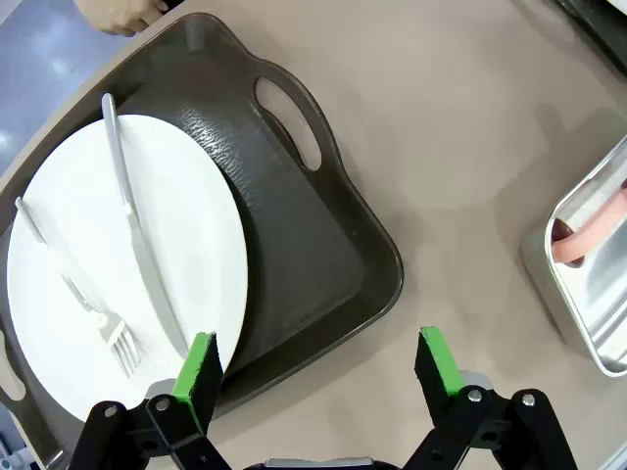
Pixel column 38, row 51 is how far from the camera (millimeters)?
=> Roughly 1375 mm.
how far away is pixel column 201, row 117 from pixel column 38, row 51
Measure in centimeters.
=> Roughly 208.8 cm.
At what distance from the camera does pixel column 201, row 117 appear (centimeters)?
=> Roughly 26.1 cm.
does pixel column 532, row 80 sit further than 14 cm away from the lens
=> Yes.
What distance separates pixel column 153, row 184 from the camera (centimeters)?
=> Roughly 24.3 cm.
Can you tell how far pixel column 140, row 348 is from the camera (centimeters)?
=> Roughly 23.7 cm.
